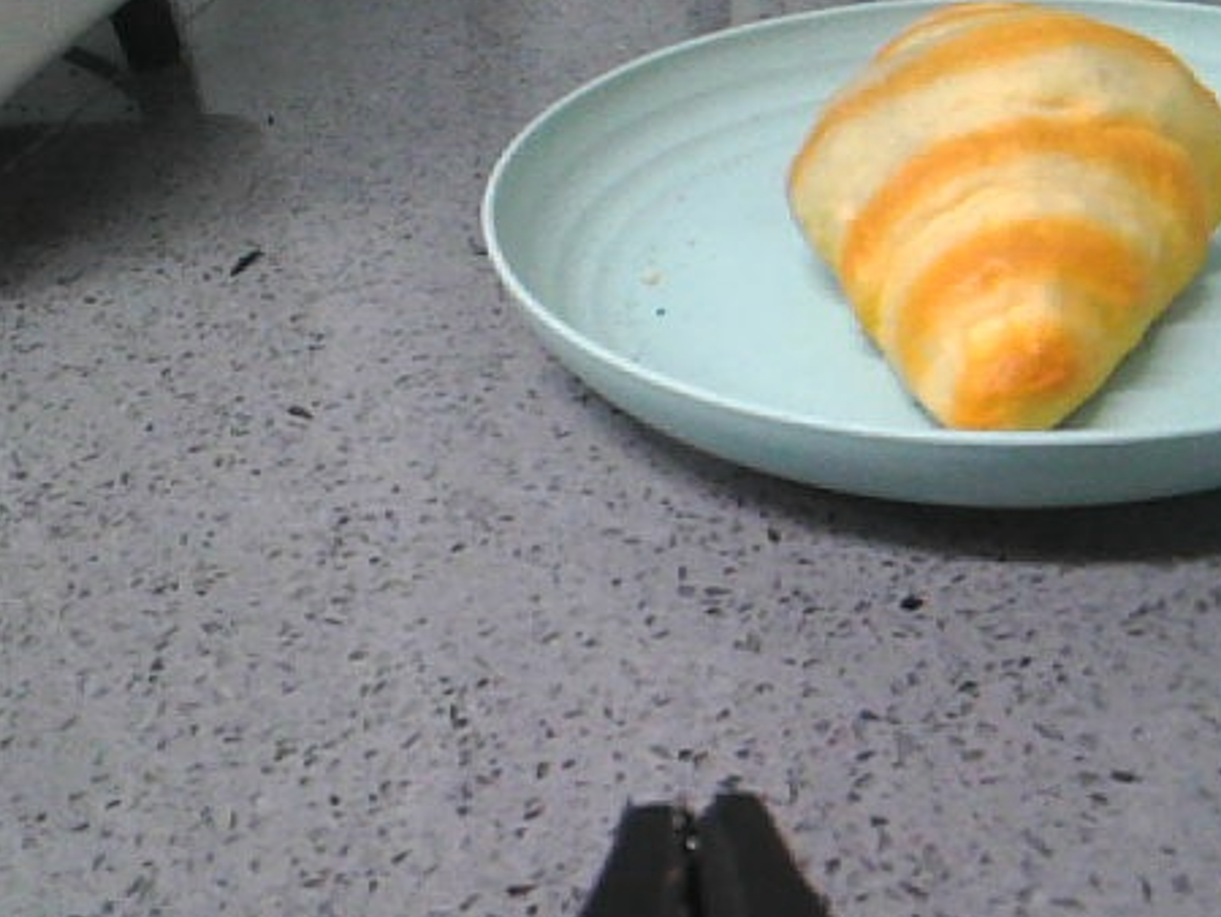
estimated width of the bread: 0.073 m
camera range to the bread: 0.227 m
